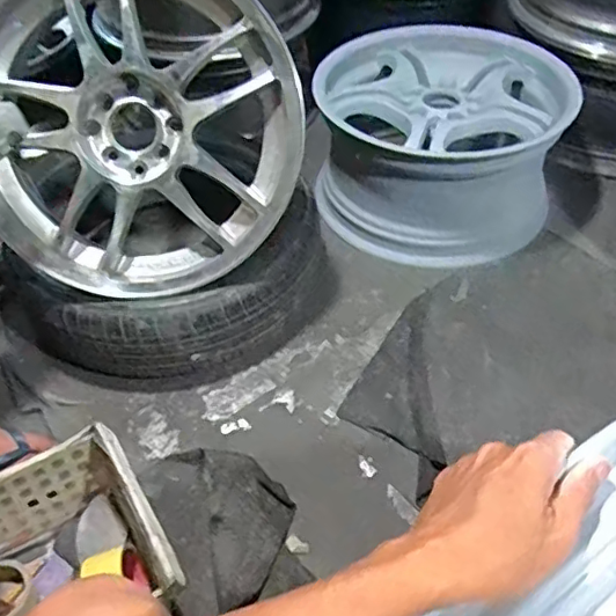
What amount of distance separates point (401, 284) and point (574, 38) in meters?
0.67

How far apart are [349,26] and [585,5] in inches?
19.66

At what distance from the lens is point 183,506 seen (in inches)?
34.19

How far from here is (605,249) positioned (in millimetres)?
1178

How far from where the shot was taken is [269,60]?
0.91 meters

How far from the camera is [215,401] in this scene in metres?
0.99

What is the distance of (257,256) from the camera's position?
947 mm

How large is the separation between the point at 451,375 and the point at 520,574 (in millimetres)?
654

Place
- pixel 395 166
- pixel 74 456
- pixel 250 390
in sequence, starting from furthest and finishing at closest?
pixel 395 166 > pixel 250 390 > pixel 74 456

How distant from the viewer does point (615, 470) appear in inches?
16.07

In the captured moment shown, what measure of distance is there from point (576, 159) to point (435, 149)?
45.6 centimetres

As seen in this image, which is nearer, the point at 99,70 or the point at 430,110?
the point at 99,70

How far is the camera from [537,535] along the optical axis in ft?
1.16

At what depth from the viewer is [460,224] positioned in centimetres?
116.6

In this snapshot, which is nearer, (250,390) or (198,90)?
(198,90)

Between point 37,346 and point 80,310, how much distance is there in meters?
0.18

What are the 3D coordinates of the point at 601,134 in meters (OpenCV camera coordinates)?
(0.607, -0.358, 1.375)

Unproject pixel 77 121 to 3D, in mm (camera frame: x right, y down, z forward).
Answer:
(-315, -255, 896)

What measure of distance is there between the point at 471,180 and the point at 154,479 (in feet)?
2.33

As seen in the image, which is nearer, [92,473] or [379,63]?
[92,473]

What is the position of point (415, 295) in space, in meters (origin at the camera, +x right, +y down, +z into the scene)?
(0.181, -0.020, 1.116)

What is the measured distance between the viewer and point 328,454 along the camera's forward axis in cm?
92.9

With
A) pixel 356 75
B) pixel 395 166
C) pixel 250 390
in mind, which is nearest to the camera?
pixel 250 390
